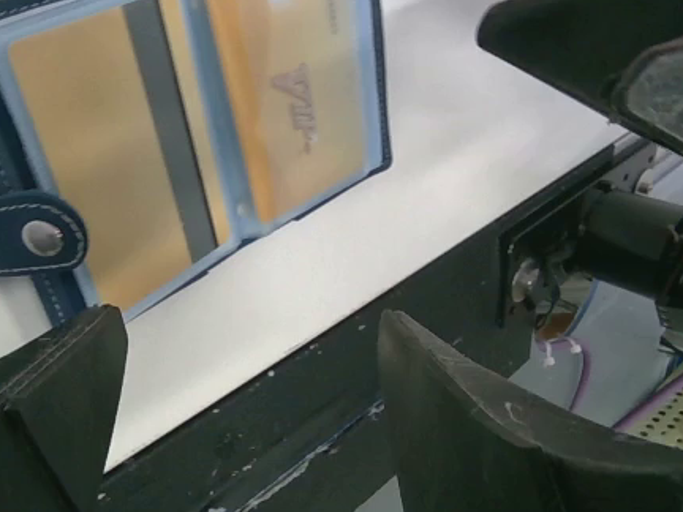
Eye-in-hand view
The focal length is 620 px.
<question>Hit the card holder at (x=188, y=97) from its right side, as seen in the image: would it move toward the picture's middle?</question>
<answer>No.</answer>
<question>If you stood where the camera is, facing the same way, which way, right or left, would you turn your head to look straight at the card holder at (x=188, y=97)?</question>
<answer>Left.</answer>
